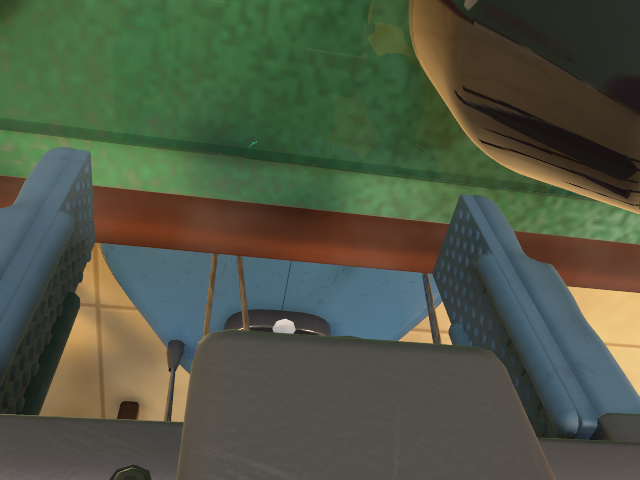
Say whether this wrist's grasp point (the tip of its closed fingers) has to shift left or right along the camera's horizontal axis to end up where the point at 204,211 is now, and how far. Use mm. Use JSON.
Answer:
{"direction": "left", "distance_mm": 31}

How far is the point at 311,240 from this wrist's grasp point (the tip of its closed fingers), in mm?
70

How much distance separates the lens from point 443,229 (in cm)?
22.9

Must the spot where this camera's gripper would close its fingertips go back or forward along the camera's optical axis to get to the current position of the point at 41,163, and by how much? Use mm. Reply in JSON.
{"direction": "back", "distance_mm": 25}

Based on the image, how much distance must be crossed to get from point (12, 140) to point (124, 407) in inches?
52.69

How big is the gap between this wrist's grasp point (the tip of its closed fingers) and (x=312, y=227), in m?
0.066

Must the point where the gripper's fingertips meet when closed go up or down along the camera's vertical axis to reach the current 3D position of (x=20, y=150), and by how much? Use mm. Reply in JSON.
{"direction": "up", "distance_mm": 23}

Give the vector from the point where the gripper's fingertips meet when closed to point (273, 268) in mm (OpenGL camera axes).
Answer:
(-59, -49, -721)

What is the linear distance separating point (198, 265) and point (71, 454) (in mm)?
813

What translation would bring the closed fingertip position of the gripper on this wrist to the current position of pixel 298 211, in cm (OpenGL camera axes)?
(0.3, 0.5, -6.1)

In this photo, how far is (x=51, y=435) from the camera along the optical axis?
0.067 meters

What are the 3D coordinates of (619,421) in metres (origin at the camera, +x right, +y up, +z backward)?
(0.049, -0.030, -0.096)

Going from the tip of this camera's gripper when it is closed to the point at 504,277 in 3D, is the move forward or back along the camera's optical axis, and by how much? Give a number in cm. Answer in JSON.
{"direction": "back", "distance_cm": 2.9}

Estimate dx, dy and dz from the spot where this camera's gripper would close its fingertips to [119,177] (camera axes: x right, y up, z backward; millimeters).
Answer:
(-56, 15, -38)

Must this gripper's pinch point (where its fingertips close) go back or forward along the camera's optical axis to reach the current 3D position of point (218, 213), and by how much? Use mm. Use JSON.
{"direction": "forward", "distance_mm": 59}

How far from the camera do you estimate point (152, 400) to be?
1427 millimetres

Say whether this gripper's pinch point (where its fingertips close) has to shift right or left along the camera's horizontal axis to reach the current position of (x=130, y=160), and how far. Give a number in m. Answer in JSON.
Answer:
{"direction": "left", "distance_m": 0.051}

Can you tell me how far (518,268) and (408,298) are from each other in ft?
2.677

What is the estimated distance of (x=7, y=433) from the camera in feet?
0.218

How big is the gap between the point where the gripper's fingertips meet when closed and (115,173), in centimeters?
7.0
